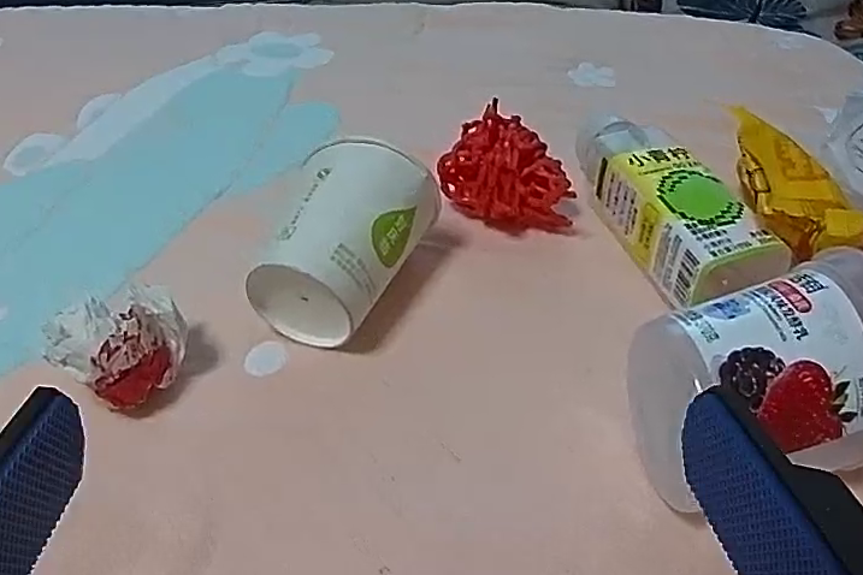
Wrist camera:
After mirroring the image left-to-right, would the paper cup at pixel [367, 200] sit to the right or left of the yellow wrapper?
Right.
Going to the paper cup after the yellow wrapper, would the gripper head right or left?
Left.
